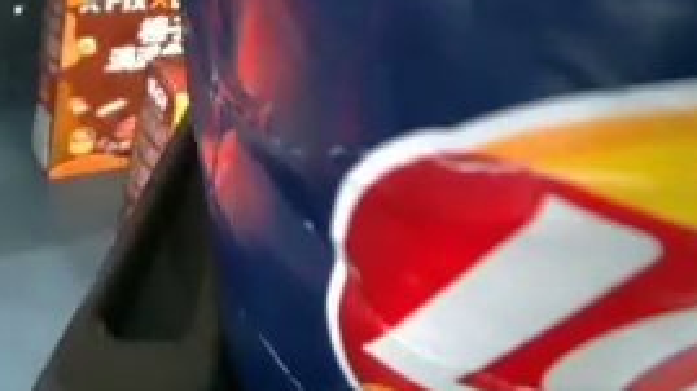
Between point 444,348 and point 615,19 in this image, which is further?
point 444,348

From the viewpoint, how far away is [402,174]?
0.05 meters

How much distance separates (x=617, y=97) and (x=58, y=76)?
1.757ft

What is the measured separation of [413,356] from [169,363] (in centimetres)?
2.9

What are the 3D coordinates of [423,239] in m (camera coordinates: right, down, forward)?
(0.005, 0.003, 0.053)

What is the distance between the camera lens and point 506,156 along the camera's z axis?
4.6 cm

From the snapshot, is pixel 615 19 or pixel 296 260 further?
pixel 296 260

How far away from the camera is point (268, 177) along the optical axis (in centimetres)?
5.8

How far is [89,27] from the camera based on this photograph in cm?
52.5

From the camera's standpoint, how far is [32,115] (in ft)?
2.08

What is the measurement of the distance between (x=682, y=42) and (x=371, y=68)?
0.053 feet

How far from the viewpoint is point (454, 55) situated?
0.143 ft

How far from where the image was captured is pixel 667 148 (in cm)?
4.3

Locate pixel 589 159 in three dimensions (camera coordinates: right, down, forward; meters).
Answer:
(0.013, -0.002, 0.045)

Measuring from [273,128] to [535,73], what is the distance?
19 mm

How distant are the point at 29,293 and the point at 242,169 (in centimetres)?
48.6

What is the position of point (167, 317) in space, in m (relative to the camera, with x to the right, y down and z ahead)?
(-0.018, 0.012, 0.086)

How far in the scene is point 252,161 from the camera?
5.8 cm

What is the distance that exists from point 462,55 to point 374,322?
0.91 inches

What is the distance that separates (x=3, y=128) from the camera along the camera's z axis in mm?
612
